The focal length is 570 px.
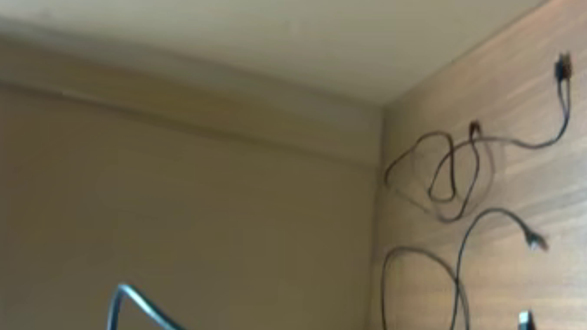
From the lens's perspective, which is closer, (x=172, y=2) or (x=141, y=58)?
(x=172, y=2)

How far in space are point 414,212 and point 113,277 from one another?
0.456m

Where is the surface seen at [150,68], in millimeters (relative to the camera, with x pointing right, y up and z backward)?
(-219, 148, -905)

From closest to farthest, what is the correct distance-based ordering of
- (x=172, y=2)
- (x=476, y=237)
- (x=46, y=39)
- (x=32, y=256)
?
(x=476, y=237)
(x=172, y=2)
(x=32, y=256)
(x=46, y=39)

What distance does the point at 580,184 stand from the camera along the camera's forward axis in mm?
541

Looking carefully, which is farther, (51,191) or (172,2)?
(51,191)

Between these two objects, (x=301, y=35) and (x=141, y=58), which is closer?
(x=301, y=35)

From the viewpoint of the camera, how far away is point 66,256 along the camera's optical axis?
0.827 m

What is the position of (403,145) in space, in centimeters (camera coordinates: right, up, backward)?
(18.1, 3.2, -91.1)

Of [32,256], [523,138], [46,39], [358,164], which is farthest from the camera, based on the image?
[358,164]

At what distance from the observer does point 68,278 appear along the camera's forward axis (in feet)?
2.694

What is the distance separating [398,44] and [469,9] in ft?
0.421

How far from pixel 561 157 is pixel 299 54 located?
424 mm

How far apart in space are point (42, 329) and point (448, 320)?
0.560 m

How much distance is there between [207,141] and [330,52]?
242mm

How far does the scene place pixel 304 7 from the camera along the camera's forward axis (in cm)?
73.6

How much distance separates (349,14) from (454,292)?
0.382 meters

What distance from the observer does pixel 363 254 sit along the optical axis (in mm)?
947

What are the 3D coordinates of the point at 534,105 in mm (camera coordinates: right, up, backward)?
(276, 69, -632)

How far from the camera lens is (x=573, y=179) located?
0.552 metres

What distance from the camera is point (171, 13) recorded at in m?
0.786

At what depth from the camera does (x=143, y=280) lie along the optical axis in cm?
84.7

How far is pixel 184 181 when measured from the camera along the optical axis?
894mm
